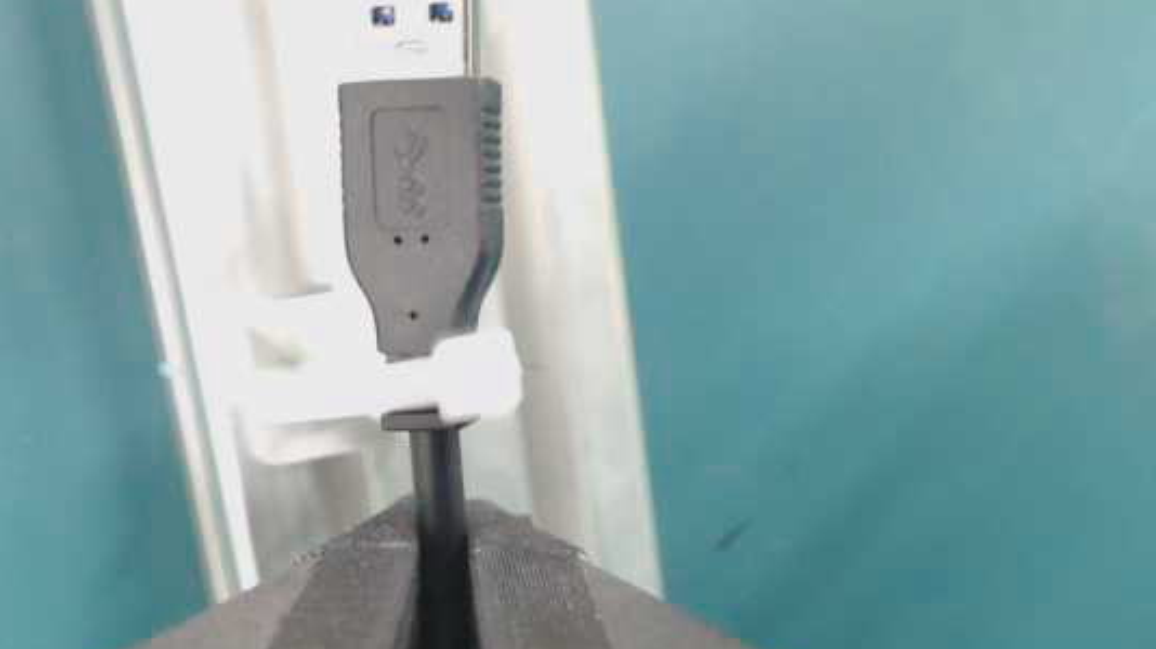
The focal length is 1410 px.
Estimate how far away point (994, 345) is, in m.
0.25
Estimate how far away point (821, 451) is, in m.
0.24
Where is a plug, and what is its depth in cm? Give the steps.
Position in the image: (423, 206)
Edge pixels: (343, 153), (499, 150)
Span in pixels = √((499 − 343)² + (153 − 150)²) = 156 px
Actual span ≈ 1.3 cm
Distance from the camera = focal length × actual span / span in pixels = 1410 × 1.3 / 156 = 11.8 cm
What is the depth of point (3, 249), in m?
0.18
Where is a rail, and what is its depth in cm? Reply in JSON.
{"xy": [550, 271], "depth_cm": 19.6}
